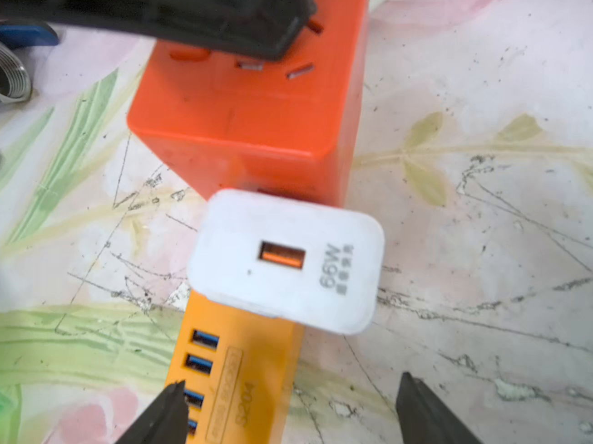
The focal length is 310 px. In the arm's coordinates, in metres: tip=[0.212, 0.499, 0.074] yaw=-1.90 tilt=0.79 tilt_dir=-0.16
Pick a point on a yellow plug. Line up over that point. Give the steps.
Yellow plug: pixel (238, 350)
Spot straight below the gripper: (311, 375)
Offset right in the picture ≈ -0.020 m
Offset up in the picture ≈ 0.013 m
Picture right, in the arm's axes = (cos(yaw), sin(yaw)) = (cos(-1.90), sin(-1.90)) = (-0.323, -0.946)
Picture up, in the arm's axes = (-sin(yaw), cos(yaw)) = (0.946, -0.323)
Move = offset right * picture right + offset up * picture up = -0.020 * (-0.323, -0.946) + 0.013 * (0.946, -0.323) = (0.019, 0.015) m
New position = tip + move = (0.212, 0.499) + (0.019, 0.015) = (0.231, 0.514) m
Length of the move = sqrt(0.019^2 + 0.015^2) = 0.024 m
Lined up already (within 0.02 m)? 0.024 >= 0.02, so no
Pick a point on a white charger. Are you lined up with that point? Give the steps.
White charger: pixel (287, 257)
Spot straight below the gripper: (311, 375)
Offset right in the picture ≈ 0.003 m
Offset up in the picture ≈ 0.037 m
Picture right, in the arm's axes = (cos(yaw), sin(yaw)) = (cos(-1.90), sin(-1.90)) = (-0.323, -0.946)
Picture up, in the arm's axes = (-sin(yaw), cos(yaw)) = (0.946, -0.323)
Move = offset right * picture right + offset up * picture up = 0.003 * (-0.323, -0.946) + 0.037 * (0.946, -0.323) = (0.034, -0.015) m
New position = tip + move = (0.212, 0.499) + (0.034, -0.015) = (0.246, 0.484) m
Length of the move = sqrt(0.034^2 + (-0.015)^2) = 0.037 m
Lined up (within 0.02 m)? 0.037 >= 0.02, so no
